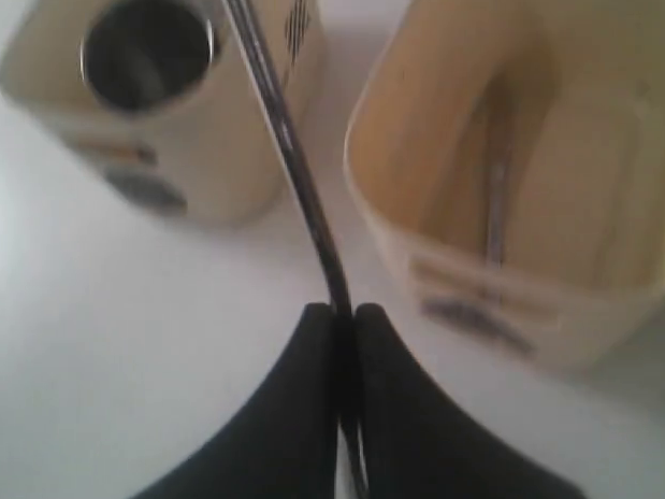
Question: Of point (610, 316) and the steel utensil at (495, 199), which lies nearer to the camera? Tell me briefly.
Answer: Of point (610, 316) and the steel utensil at (495, 199), the lower depth value goes to point (610, 316).

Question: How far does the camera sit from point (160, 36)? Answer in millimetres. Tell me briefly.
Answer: Point (160, 36) lies at roughly 395 millimetres from the camera.

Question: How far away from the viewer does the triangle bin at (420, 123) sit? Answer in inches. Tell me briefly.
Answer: In this image, the depth of the triangle bin at (420, 123) is roughly 15.2 inches.

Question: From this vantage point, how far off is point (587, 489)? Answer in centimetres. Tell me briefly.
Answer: The camera is separated from point (587, 489) by 33.7 centimetres.

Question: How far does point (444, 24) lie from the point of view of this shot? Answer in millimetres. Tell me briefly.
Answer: In camera coordinates, point (444, 24) has a depth of 357 millimetres.

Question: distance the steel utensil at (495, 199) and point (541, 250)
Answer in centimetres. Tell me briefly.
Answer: The steel utensil at (495, 199) and point (541, 250) are 5.6 centimetres apart.

